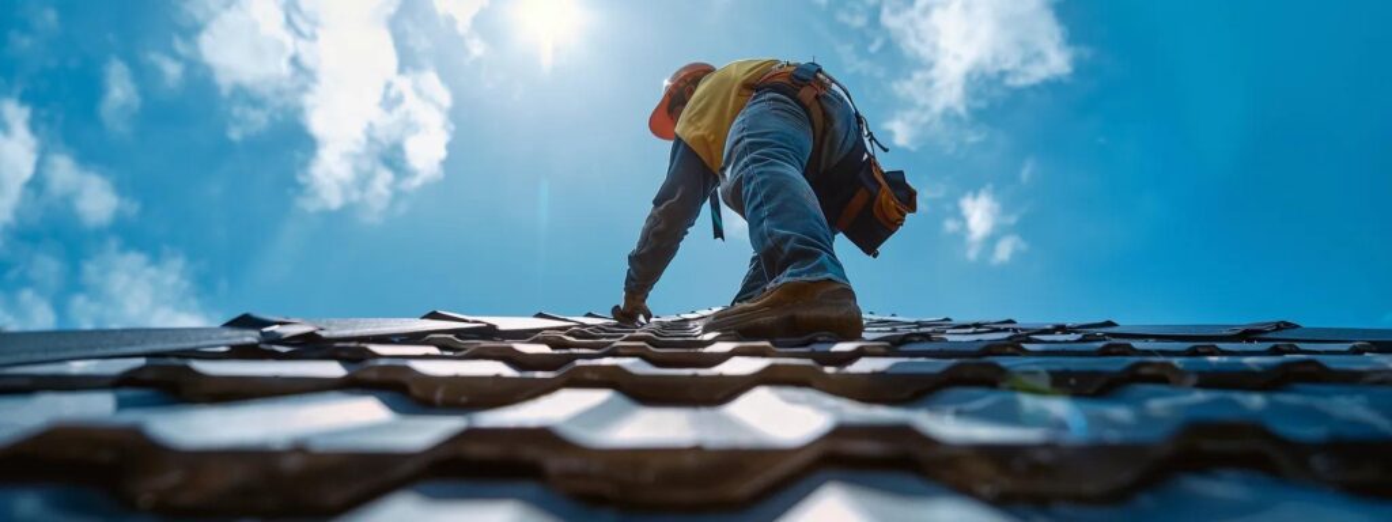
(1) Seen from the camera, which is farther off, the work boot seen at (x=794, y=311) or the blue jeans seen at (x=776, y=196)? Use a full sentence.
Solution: Out of the work boot seen at (x=794, y=311) and the blue jeans seen at (x=776, y=196), the one further from the camera is the blue jeans.
